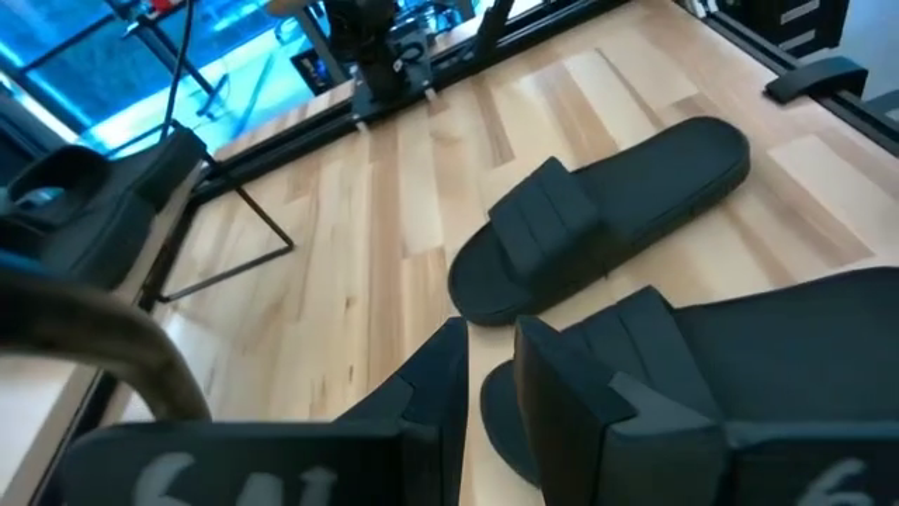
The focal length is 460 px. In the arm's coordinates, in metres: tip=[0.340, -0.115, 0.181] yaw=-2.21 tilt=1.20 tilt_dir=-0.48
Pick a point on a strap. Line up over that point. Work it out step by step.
Strap: at (544, 215)
Where the gripper would land: below the picture
Offset right in the picture ≈ 0.009 m
Offset up in the picture ≈ 0.182 m
Picture right, in the arm's axes = (cos(yaw), sin(yaw)) = (cos(-2.21), sin(-2.21)) = (-0.597, -0.803)
Picture up, in the arm's axes = (-sin(yaw), cos(yaw)) = (0.803, -0.597)
Move = offset right × picture right + offset up × picture up = 0.009 × (-0.597, -0.803) + 0.182 × (0.803, -0.597) = (0.141, -0.116) m
New position = tip + move = (0.340, -0.115) + (0.141, -0.116) = (0.481, -0.231) m
Distance to move = √(0.141² + (-0.116)²) = 0.183 m
Lined up already (within 0.02 m)? 0.183 ≥ 0.02, so no
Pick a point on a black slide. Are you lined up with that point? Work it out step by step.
Black slide: at (576, 219)
Where the gripper would land: below the picture
Offset right in the picture ≈ 0.028 m
Offset up in the picture ≈ 0.167 m
Picture right, in the arm's axes = (cos(yaw), sin(yaw)) = (cos(-2.21), sin(-2.21)) = (-0.597, -0.803)
Picture up, in the arm's axes = (-sin(yaw), cos(yaw)) = (0.803, -0.597)
Move = offset right × picture right + offset up × picture up = 0.028 × (-0.597, -0.803) + 0.167 × (0.803, -0.597) = (0.117, -0.122) m
New position = tip + move = (0.340, -0.115) + (0.117, -0.122) = (0.457, -0.237) m
Distance to move = √(0.117² + (-0.122)²) = 0.169 m
Lined up (within 0.02 m)? 0.169 ≥ 0.02, so no
